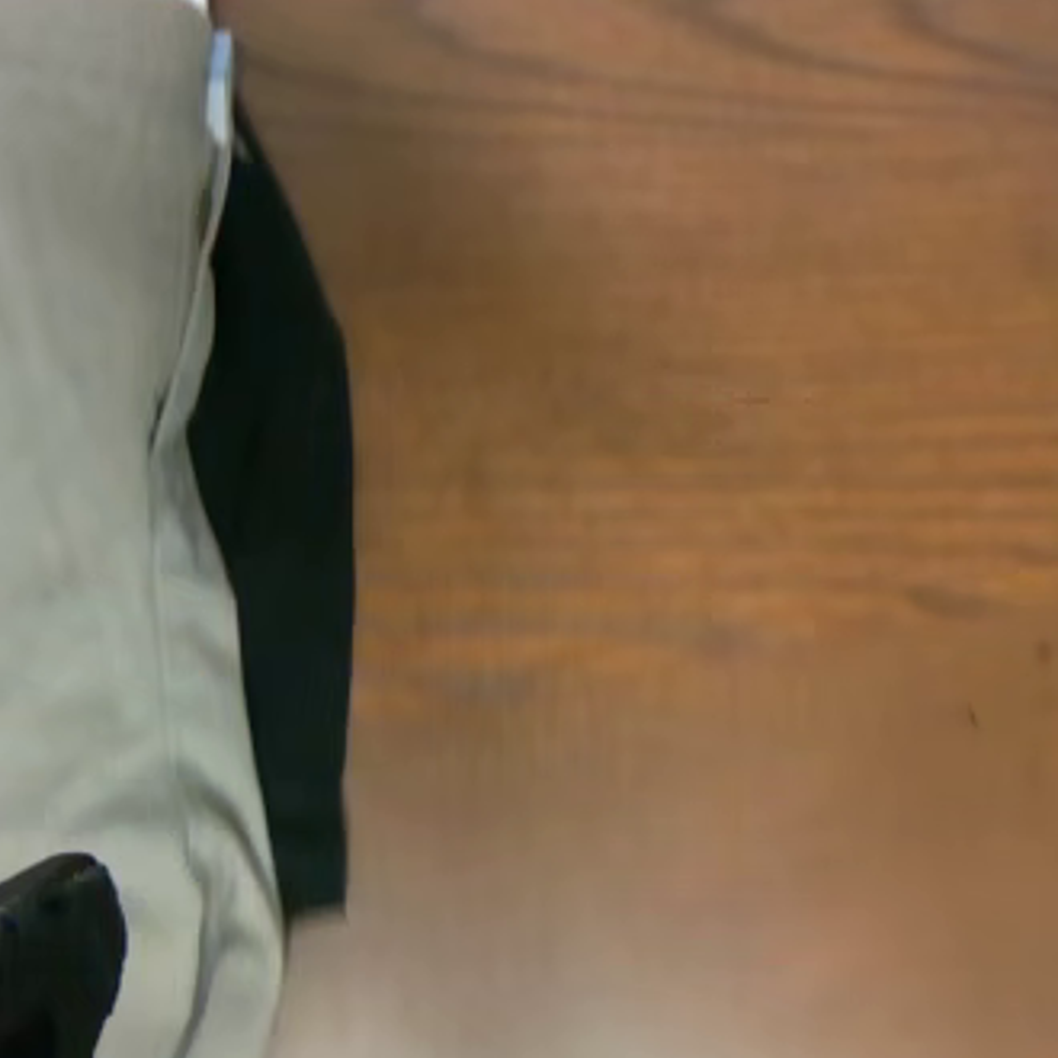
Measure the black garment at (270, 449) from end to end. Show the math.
Real size ~ 23.1 cm
Edge pixels: (265, 161), (280, 892)
Size in the image = sqrt((280 - 265)**2 + (892 - 161)**2) = 731 px
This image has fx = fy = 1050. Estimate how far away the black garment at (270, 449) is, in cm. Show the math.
Distance = focal length * real size / size in the image = 1050 * 23.1 / 731 = 33.2 cm
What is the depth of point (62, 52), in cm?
31.7
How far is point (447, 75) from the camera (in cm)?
37.4
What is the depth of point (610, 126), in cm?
38.3
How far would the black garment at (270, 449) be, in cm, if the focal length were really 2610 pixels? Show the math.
Distance = focal length * real size / size in the image = 2610 * 23.1 / 731 = 82.5 cm
